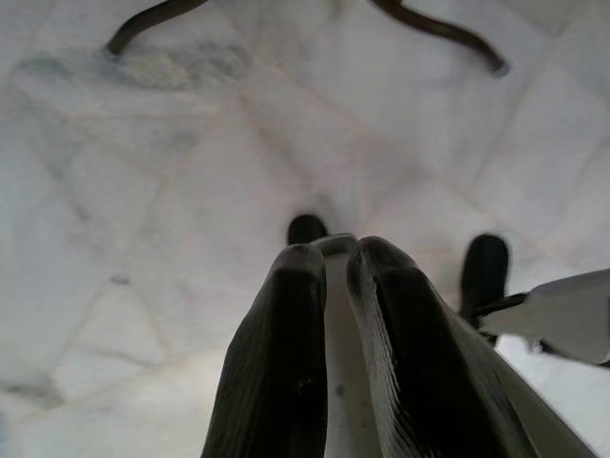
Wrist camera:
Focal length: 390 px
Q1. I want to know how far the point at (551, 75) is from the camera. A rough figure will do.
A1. 64 centimetres

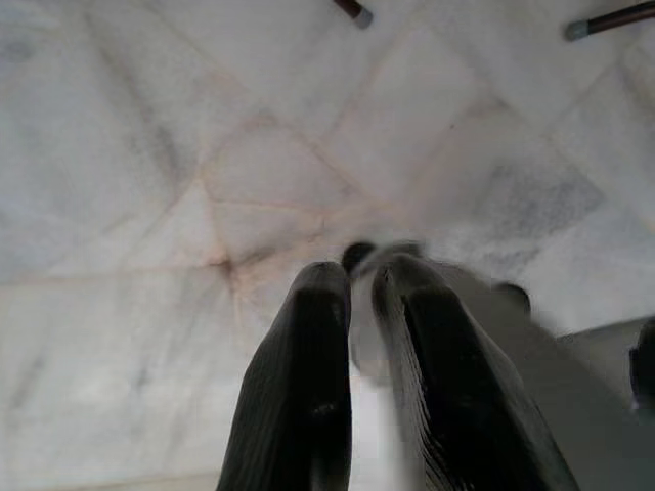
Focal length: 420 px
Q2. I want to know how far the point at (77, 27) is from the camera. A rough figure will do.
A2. 63 centimetres

